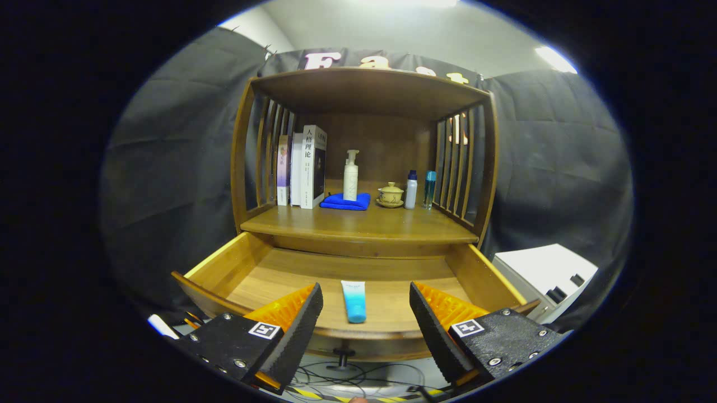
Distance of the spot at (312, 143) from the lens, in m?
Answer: Approximately 0.439 meters.
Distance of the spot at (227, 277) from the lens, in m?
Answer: Approximately 0.242 meters.
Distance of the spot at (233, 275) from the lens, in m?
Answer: Approximately 0.263 meters.
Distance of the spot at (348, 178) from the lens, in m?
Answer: Approximately 0.528 meters.
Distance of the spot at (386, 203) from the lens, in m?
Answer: Approximately 0.535 meters.
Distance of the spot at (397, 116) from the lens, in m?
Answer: Approximately 0.562 meters.
